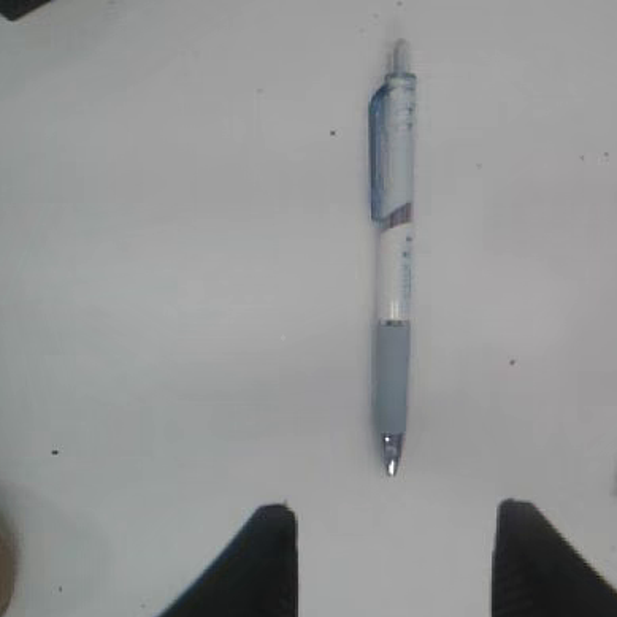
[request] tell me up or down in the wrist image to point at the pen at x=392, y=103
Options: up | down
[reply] up
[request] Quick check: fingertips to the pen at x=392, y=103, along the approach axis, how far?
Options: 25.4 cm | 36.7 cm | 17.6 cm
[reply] 17.6 cm
